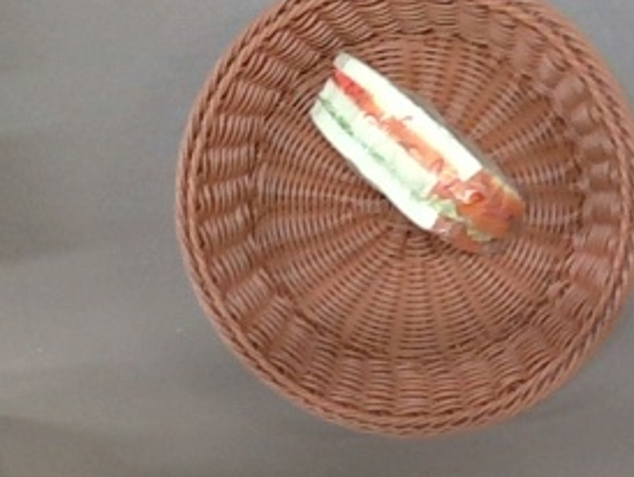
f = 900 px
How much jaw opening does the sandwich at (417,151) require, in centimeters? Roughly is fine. 5cm
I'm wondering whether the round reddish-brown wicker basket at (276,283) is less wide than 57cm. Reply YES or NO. YES
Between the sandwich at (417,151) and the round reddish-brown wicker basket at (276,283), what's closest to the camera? the sandwich
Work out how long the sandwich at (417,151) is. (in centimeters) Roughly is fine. 14cm
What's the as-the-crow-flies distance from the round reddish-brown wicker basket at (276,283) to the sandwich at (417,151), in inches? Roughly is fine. 7in
